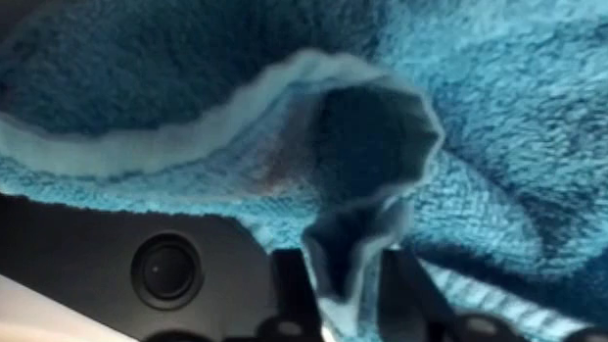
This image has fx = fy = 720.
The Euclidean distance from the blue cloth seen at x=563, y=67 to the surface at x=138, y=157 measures 0.111 meters.
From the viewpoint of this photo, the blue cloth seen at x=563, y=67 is 0.195 meters away.
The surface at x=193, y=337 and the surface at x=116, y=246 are 0.105 meters apart.
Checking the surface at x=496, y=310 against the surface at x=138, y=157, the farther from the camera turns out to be the surface at x=496, y=310.
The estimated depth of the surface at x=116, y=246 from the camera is 0.216 meters.
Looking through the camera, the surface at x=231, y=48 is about 0.186 meters away.
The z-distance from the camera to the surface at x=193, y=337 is 0.119 meters.
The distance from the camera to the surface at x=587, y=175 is 0.204 meters.
